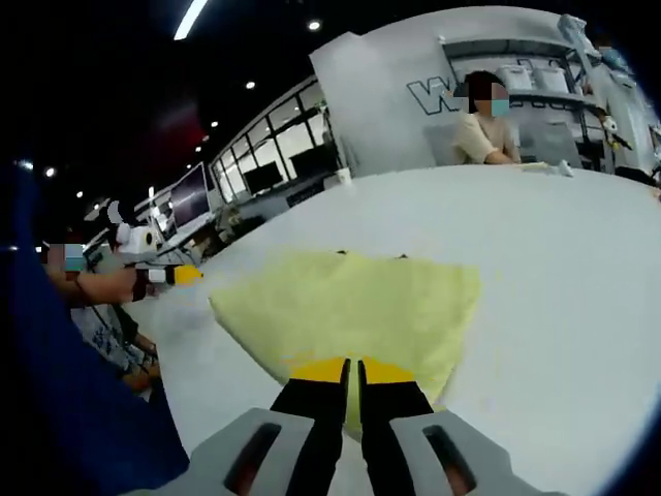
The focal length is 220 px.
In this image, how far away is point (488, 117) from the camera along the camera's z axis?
816mm

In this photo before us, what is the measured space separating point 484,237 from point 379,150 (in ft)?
8.79

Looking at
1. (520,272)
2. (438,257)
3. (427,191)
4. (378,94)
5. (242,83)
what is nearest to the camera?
(520,272)

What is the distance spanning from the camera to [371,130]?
2.48m

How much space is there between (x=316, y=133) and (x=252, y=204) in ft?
6.62

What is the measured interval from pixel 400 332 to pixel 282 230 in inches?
22.56

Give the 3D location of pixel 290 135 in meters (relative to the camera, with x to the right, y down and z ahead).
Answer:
(-1.076, -2.528, 3.914)

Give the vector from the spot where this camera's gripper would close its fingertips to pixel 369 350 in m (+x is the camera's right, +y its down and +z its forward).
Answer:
(0.013, 0.031, 0.063)

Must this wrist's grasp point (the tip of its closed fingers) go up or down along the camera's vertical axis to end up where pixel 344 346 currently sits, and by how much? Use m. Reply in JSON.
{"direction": "down", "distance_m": 0.032}

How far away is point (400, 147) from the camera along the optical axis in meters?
2.47

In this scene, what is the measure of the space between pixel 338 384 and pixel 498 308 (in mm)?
185

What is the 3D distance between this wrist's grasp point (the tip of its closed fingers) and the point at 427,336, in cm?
8.5

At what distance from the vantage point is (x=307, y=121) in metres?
3.60

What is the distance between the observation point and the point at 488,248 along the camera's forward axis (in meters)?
0.27

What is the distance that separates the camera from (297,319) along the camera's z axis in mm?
261

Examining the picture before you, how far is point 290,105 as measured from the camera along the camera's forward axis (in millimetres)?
3516

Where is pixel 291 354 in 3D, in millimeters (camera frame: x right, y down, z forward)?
(-54, 102, 211)

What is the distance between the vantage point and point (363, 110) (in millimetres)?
2370

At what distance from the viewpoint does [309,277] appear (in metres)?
0.35

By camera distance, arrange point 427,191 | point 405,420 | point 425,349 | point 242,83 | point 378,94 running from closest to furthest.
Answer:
1. point 405,420
2. point 425,349
3. point 427,191
4. point 378,94
5. point 242,83

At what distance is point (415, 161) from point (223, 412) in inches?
114.36

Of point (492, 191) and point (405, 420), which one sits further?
point (492, 191)

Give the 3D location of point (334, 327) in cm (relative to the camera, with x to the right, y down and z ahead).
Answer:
(-1.0, 7.6, 23.3)

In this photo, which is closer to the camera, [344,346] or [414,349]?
[414,349]

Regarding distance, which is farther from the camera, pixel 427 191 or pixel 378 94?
pixel 378 94

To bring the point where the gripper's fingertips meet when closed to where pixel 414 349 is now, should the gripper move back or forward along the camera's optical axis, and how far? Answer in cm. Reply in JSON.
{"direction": "forward", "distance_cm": 4.6}

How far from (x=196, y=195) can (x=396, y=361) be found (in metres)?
1.00
